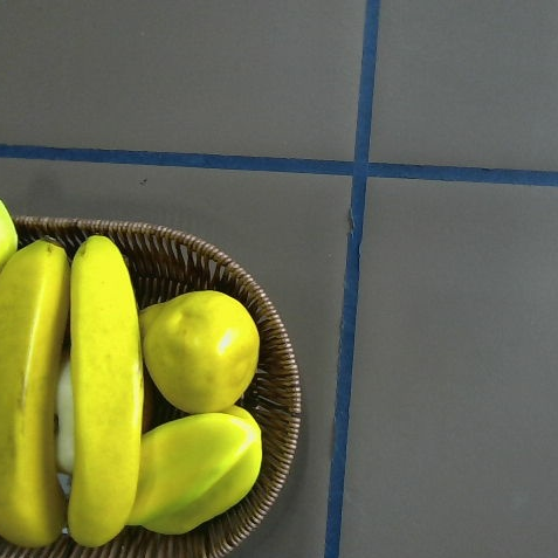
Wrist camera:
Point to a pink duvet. Not found
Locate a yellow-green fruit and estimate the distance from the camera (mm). (199, 468), 314 mm
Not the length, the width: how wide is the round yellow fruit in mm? ~66 mm
